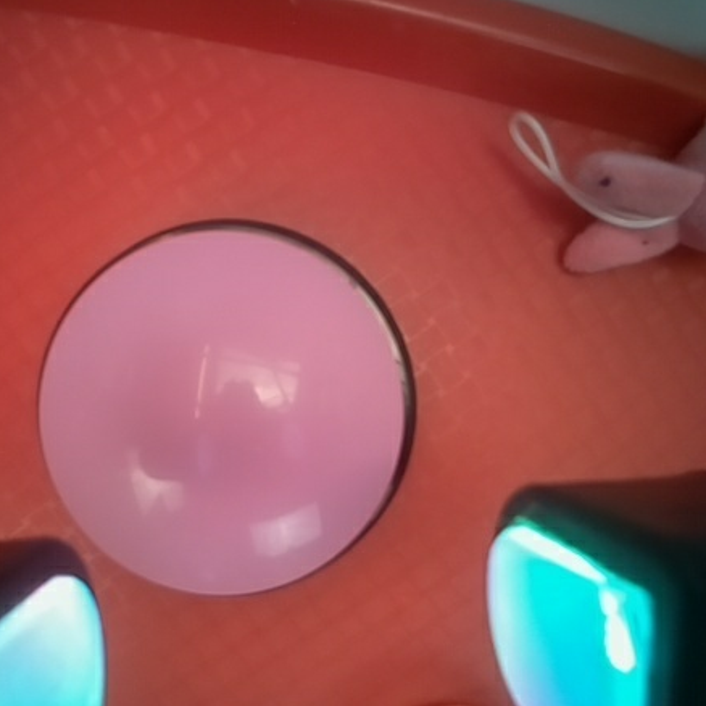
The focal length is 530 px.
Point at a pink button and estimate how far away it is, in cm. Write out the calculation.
Location: (228, 389)
Edge pixels: (71, 512), (379, 306)
Size in the image = sqrt((379 - 71)^2 + (512 - 306)^2) = 371 px
Actual size ≈ 7.2 cm
Distance = focal length * actual size / size in the image = 530 * 7.2 / 371 = 10.3 cm
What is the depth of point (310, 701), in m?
0.137
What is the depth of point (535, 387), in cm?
13.8
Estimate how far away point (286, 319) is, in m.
0.101
